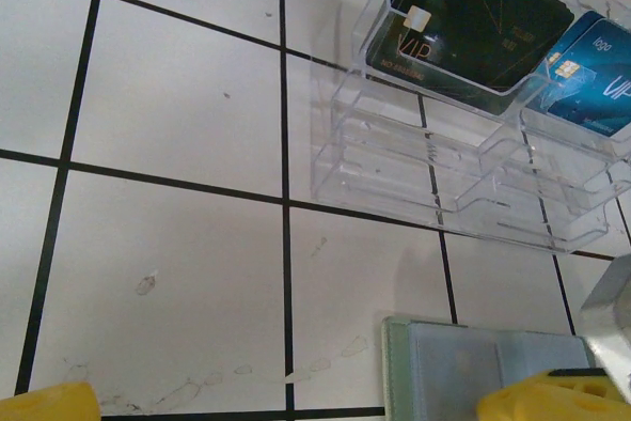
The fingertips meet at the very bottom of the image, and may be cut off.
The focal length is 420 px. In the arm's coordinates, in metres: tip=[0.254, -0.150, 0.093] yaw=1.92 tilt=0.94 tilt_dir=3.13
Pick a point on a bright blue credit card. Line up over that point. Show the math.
Bright blue credit card: at (596, 94)
Going straight down, the gripper lands at: (209, 413)
Offset right in the picture ≈ 0.185 m
Offset up in the picture ≈ 0.167 m
Picture right, in the arm's axes = (cos(yaw), sin(yaw)) = (cos(1.92), sin(1.92)) = (-0.342, 0.940)
Picture up, in the arm's axes = (-sin(yaw), cos(yaw)) = (-0.940, -0.342)
Move = offset right × picture right + offset up × picture up = 0.185 × (-0.342, 0.940) + 0.167 × (-0.940, -0.342) = (-0.220, 0.117) m
Goal = tip + move = (0.254, -0.150) + (-0.220, 0.117) = (0.034, -0.033) m
Length of the move = √((-0.220)² + 0.117²) = 0.249 m
Already lined up (within 0.02 m)? 0.249 ≥ 0.02, so no
